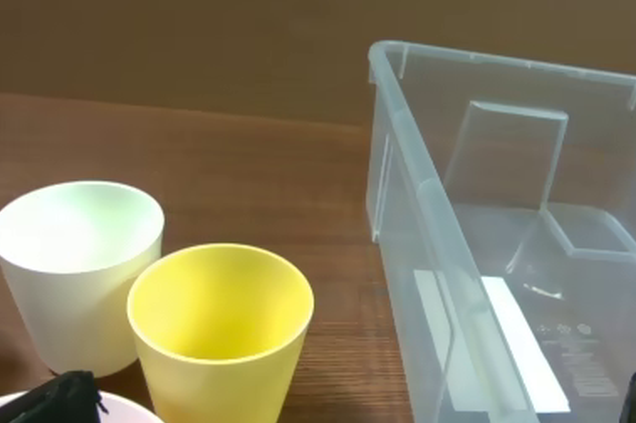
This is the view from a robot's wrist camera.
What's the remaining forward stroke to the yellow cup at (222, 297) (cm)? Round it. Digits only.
15
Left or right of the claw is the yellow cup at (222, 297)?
left
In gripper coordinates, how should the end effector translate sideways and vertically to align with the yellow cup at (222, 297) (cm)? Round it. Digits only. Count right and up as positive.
(-7, -9)
